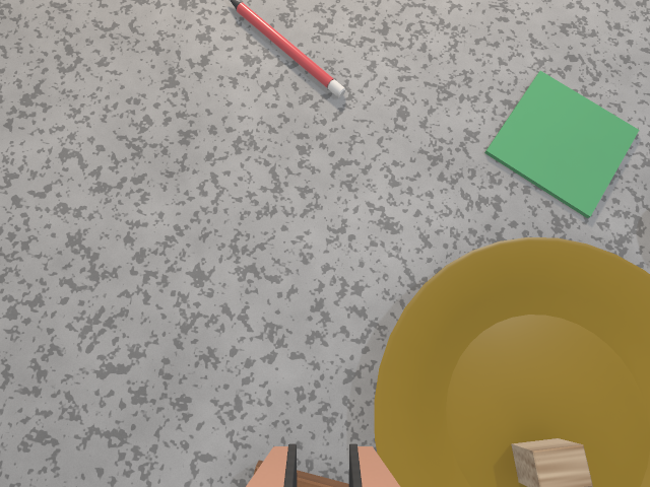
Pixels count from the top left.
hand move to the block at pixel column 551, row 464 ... right 132 millimeters, down 100 millimeters, forward 123 millimeters
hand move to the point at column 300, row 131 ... left 17 millimeters, up 88 millimeters, forward 257 millimeters
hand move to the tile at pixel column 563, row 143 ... right 187 millimeters, up 79 millimeters, forward 259 millimeters
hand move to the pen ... left 26 millimeters, up 152 millimeters, forward 283 millimeters
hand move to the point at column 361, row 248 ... right 28 millimeters, up 7 millimeters, forward 215 millimeters
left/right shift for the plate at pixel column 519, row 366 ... right 132 millimeters
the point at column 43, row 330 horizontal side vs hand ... left
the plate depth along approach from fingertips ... 176 millimeters
